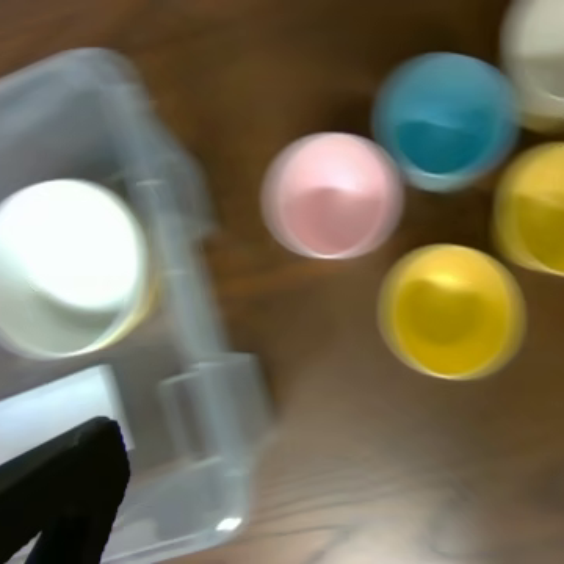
Quick one, camera's view: which side of the blue cup is farther from the gripper, left or right?
right

If the blue cup were nudged away from the picture's centre line, which way would it travel, left or right?
right

